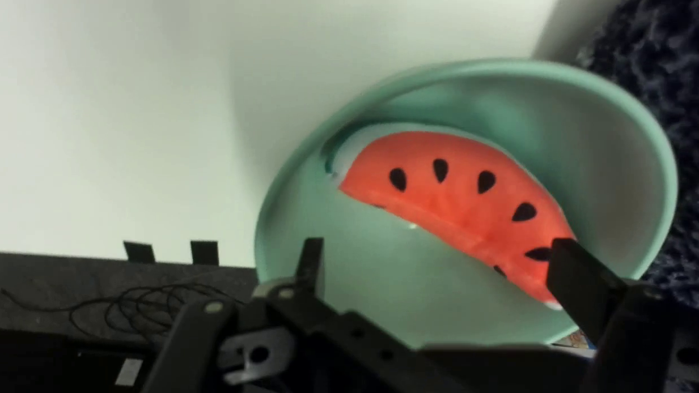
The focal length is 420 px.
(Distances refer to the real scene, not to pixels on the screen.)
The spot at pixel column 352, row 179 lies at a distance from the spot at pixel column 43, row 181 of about 18.6 cm.
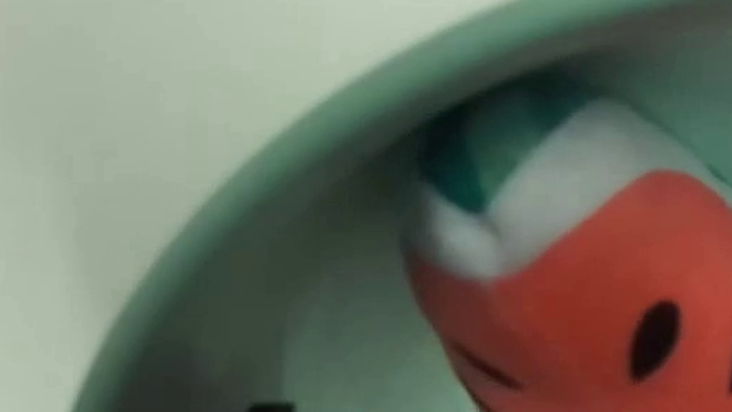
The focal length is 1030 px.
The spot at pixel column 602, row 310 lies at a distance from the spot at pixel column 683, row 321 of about 1.2 cm.
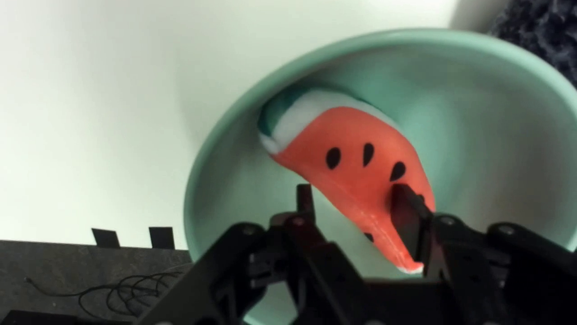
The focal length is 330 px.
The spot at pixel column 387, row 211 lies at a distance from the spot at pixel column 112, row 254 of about 134.3 cm.
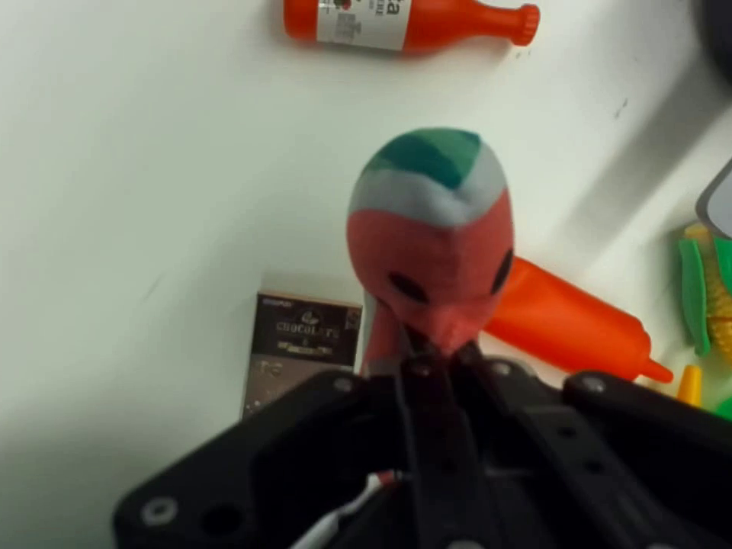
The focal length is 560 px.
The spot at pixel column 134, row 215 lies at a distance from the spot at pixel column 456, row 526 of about 23.2 cm.
